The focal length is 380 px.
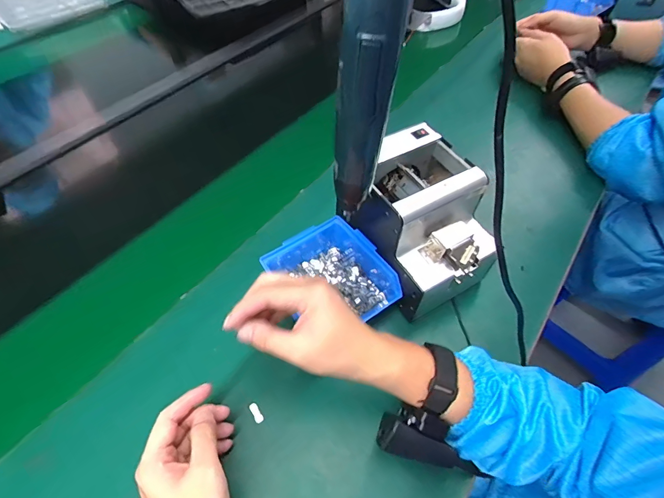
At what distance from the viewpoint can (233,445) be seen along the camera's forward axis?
0.396m

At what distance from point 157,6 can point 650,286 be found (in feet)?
4.492

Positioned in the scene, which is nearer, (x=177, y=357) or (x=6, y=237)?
(x=177, y=357)

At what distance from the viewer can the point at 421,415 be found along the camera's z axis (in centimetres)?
34.1

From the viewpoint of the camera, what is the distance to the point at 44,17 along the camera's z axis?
38.99 inches

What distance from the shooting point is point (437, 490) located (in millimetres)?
375

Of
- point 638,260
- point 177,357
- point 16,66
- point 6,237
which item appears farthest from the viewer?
point 6,237

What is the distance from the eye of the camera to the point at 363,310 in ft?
1.515

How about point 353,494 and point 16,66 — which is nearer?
point 353,494

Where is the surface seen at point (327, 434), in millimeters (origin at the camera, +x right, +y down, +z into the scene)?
(-5, 196, 399)

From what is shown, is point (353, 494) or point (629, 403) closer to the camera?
point (629, 403)

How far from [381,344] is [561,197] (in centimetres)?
46.7

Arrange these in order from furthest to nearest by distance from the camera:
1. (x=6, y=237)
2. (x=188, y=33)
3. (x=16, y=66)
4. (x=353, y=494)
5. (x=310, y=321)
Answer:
(x=6, y=237)
(x=16, y=66)
(x=188, y=33)
(x=353, y=494)
(x=310, y=321)

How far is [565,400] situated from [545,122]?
1.796ft

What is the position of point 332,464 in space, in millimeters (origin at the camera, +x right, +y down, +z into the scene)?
(0, 219, 384)

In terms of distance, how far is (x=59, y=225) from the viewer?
149.0 cm

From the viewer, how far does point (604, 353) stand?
1357 mm

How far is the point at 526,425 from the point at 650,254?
0.563 meters

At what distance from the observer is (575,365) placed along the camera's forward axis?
1.203 meters

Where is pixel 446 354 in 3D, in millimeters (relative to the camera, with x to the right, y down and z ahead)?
(111, 102, 367)

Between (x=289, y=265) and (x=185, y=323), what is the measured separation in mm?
150

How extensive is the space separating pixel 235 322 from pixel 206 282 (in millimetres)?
188

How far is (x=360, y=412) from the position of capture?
0.408 metres
